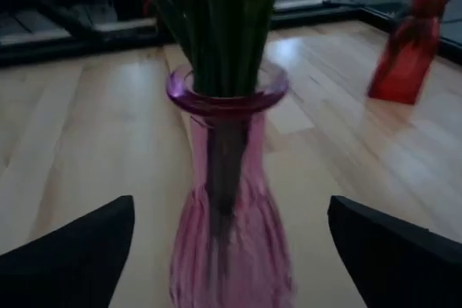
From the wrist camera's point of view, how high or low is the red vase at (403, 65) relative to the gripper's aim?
Go 44 mm up.
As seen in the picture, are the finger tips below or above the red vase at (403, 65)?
The finger tips appear below the red vase at (403, 65) in the picture.
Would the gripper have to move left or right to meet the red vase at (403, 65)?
right
